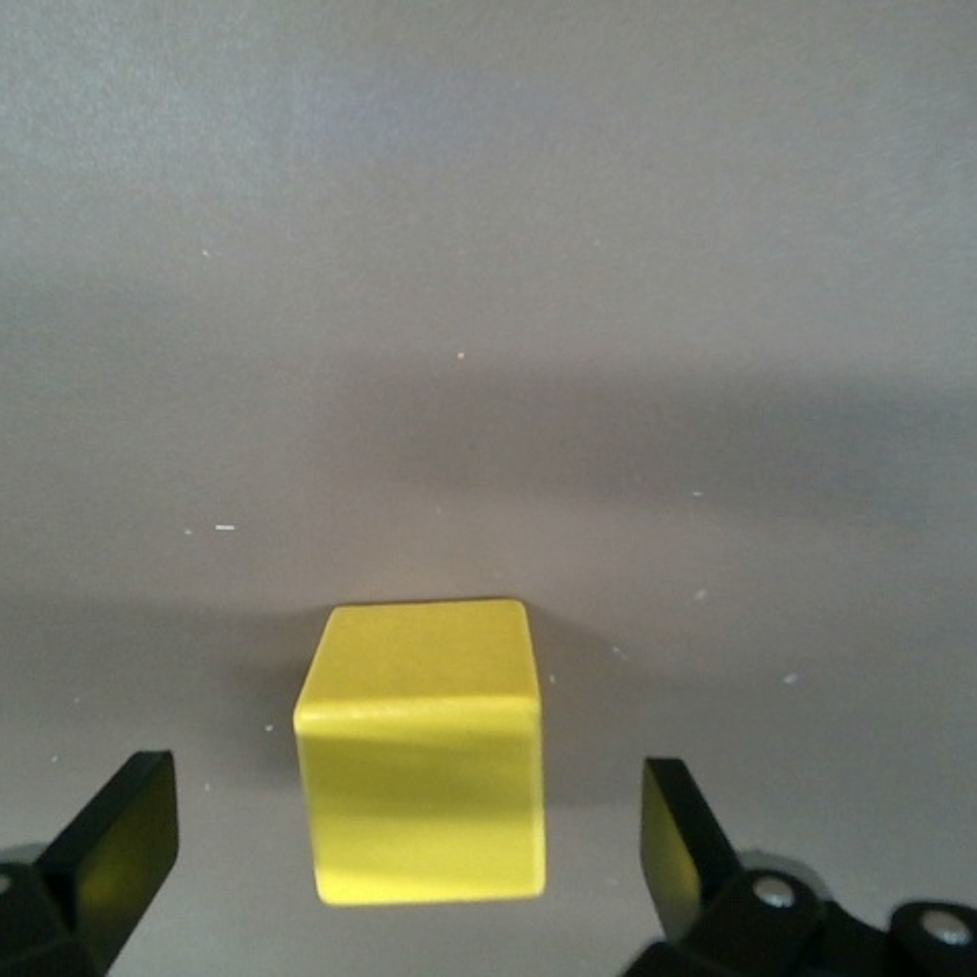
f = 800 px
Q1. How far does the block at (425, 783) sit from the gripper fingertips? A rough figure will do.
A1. 4 mm

